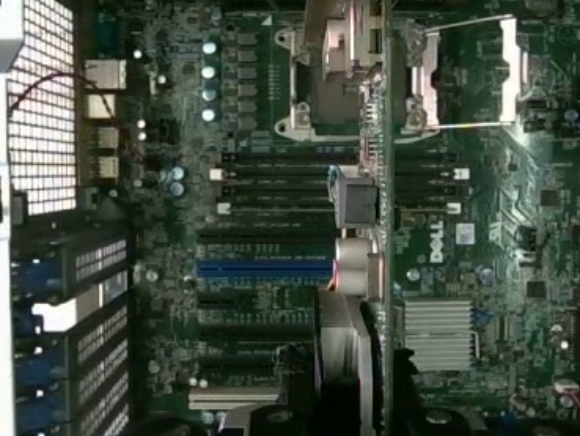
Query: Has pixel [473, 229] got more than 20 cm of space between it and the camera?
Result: yes
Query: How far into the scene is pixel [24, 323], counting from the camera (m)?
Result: Somewhere near 0.285 m.
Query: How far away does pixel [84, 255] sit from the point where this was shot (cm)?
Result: It's about 31.4 cm away.
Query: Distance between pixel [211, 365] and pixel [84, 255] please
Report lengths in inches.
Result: Straight line: 4.9 in.
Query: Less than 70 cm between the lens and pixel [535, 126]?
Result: yes
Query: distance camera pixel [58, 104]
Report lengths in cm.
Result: The camera is 33.1 cm from pixel [58, 104].
